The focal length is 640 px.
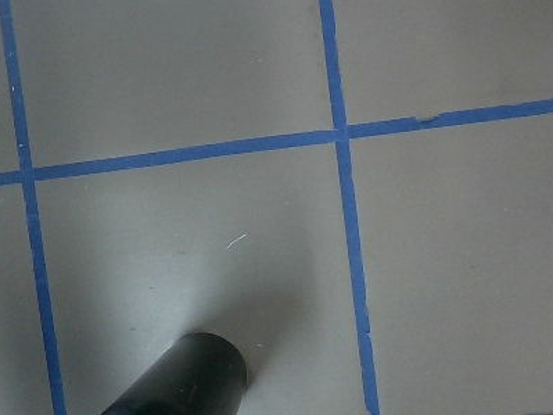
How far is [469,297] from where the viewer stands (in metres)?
0.465

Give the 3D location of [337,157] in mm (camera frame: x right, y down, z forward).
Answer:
(44, -36, 466)

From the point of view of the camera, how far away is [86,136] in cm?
48.3

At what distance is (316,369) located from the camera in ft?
1.575

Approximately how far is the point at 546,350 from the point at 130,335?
1.008ft

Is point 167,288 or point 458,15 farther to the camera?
point 167,288

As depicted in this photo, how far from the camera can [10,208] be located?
49.3 cm

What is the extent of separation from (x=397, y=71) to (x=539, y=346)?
0.732ft

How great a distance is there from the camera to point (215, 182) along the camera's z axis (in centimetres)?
47.6

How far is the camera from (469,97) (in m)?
0.455

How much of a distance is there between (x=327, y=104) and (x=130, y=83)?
0.484 ft

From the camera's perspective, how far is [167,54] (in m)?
0.472

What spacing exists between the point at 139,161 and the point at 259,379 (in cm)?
18.7

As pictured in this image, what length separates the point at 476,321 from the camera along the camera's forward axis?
46.6cm

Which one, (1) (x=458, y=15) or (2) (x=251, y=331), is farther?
(2) (x=251, y=331)

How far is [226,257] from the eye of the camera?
1.574 ft

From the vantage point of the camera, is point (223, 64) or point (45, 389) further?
point (45, 389)

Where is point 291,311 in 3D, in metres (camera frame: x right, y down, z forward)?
(0.011, 0.077, 0.478)

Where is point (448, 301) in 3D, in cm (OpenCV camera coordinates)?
(12.5, 6.9, 46.7)

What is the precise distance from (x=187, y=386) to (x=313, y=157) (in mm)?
185

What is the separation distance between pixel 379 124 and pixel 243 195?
112 millimetres
